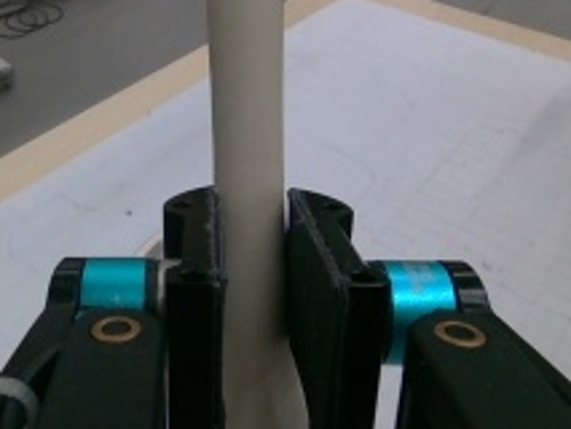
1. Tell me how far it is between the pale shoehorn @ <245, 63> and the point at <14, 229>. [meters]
0.409 m
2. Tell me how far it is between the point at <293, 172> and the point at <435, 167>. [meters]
0.132 m
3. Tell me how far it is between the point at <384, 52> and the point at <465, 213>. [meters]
0.282 m
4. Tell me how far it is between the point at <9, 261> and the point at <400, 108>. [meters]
0.416 m
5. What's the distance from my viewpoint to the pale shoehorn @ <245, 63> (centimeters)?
9.5 cm
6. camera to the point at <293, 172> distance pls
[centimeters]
53.0 cm
